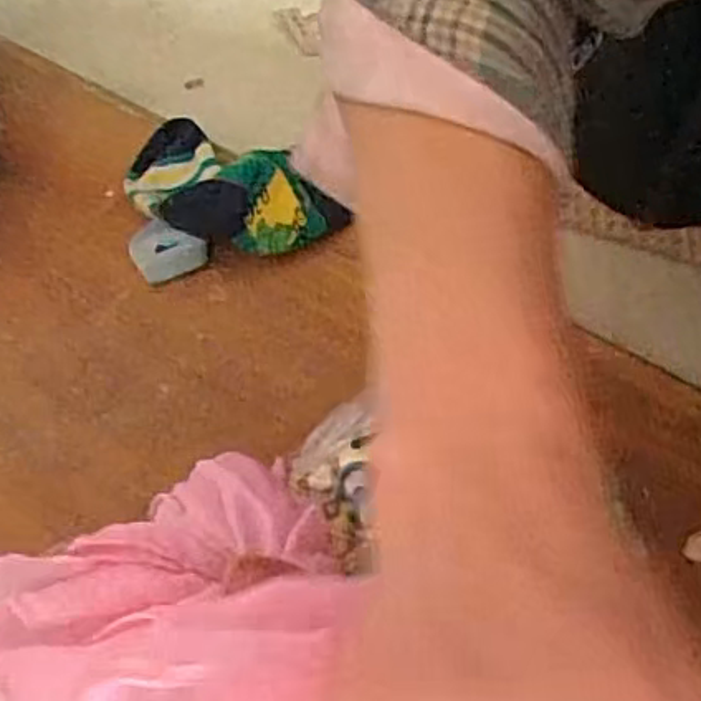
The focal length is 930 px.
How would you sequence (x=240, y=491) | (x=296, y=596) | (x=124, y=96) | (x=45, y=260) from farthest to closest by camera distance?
(x=124, y=96), (x=45, y=260), (x=240, y=491), (x=296, y=596)

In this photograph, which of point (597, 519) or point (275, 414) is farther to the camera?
point (275, 414)

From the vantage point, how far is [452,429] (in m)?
0.223

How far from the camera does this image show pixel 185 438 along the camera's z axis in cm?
56.0

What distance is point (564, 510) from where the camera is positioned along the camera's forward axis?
0.664 ft

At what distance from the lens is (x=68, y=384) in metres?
0.575

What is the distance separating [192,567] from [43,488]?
0.820 ft

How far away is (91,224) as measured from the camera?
628 millimetres

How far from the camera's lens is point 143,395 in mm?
573

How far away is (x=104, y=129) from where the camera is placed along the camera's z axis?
661mm

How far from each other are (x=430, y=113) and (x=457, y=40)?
0.082 feet

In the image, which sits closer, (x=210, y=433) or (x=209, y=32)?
(x=210, y=433)

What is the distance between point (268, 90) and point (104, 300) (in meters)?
0.231

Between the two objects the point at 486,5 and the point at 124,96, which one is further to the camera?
the point at 124,96

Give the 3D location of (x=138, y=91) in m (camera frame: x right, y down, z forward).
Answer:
(-0.165, -0.200, 0.714)

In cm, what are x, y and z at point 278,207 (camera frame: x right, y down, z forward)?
(-4.5, -9.0, 58.5)

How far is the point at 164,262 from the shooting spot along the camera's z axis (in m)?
0.604

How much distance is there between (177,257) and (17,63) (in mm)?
200

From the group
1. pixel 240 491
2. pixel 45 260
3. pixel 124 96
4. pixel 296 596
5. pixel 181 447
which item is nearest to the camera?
pixel 296 596

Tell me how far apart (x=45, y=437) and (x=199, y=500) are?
19.7 cm

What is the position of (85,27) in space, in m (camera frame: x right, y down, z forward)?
(-0.212, -0.258, 0.733)

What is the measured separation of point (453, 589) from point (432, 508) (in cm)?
2.3

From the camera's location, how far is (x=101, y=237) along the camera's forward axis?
624mm
